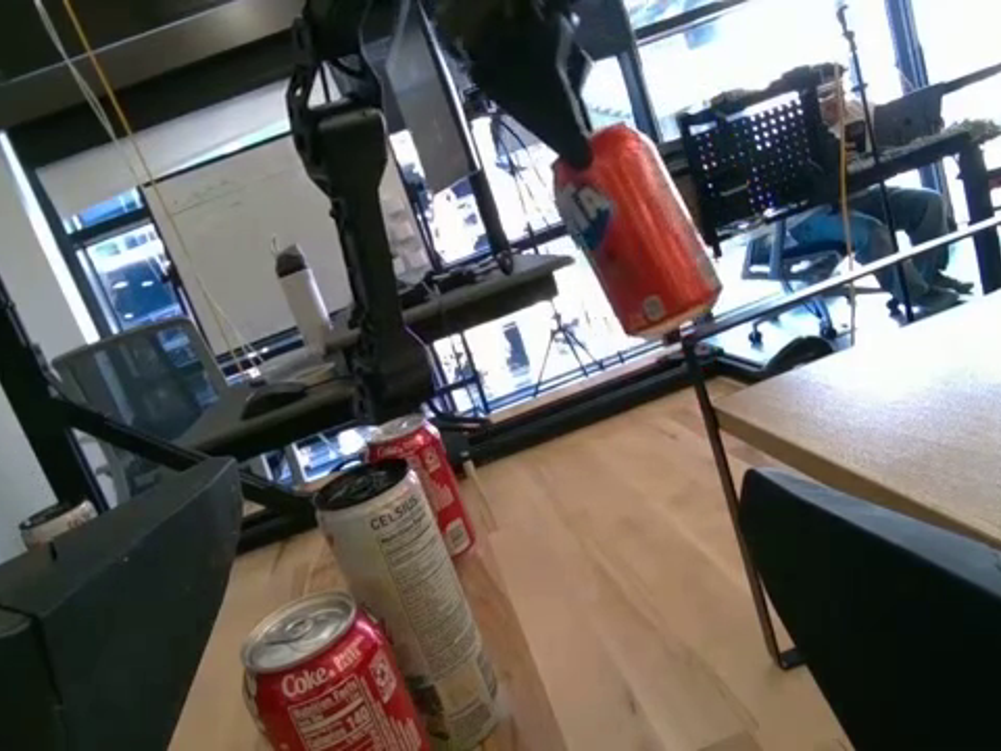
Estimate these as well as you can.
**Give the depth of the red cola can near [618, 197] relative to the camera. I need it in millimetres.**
385 mm.

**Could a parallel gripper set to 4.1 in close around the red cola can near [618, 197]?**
Yep.

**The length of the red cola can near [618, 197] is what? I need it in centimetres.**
11.2 cm.

